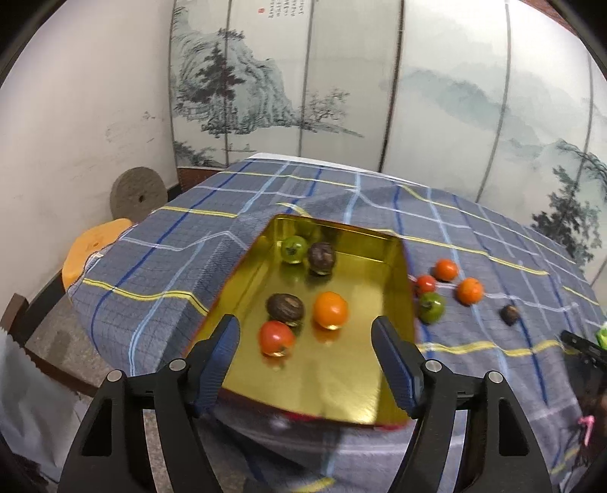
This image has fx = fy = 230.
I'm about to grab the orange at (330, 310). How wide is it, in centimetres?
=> approximately 3.5 centimetres
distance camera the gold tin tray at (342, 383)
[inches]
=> approximately 7.4 inches
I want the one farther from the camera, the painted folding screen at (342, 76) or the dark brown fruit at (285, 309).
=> the painted folding screen
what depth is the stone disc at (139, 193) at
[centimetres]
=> approximately 122.8 centimetres
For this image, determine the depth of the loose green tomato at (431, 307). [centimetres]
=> approximately 22.7 centimetres
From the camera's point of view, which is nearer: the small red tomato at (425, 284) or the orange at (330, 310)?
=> the orange
